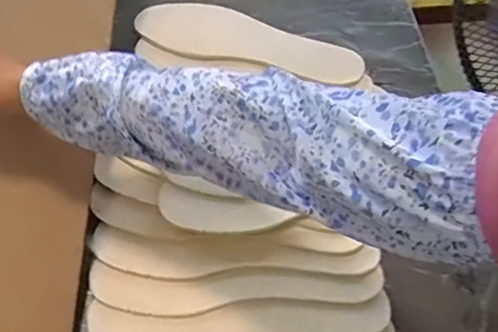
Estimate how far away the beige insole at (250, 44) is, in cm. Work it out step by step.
Opposite edges: (134, 31), (360, 56)
Actual size ≈ 27.7 cm
Size in the image = √((360 - 134)² + (56 - 31)²) = 227 px
Focal length ≈ 550 px
Depth = focal length · actual size / size in the image = 550 · 27.7 / 227 = 67.1 cm
